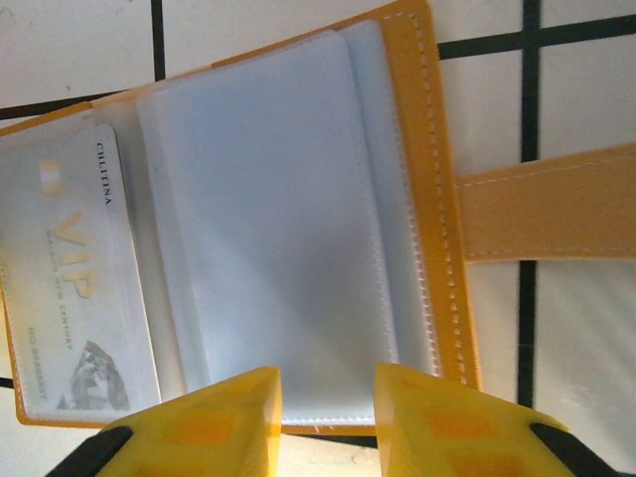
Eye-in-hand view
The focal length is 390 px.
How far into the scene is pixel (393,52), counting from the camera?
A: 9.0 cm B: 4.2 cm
A
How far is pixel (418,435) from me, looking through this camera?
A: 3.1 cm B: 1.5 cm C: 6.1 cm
C
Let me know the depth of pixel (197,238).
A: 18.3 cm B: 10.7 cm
B
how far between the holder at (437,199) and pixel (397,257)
1.7 cm
